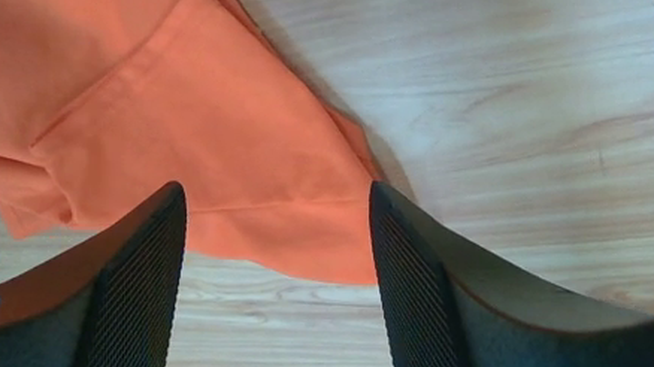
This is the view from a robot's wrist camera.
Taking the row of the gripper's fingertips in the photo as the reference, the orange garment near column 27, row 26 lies above it.
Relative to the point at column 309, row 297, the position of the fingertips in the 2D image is higher.
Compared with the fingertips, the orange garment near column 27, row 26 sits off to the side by 0.143 m to the left.
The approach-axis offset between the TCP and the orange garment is 0.169 m.
